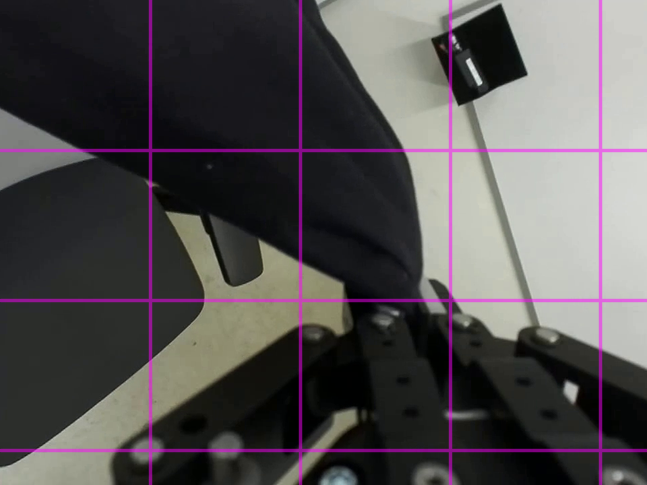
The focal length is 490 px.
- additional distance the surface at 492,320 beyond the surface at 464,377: 1.70 m
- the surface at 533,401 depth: 0.09 m
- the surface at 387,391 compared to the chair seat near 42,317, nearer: The surface at 387,391
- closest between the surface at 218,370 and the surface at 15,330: The surface at 15,330
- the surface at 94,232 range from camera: 0.85 m
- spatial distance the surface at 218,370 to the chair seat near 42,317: 1.07 m
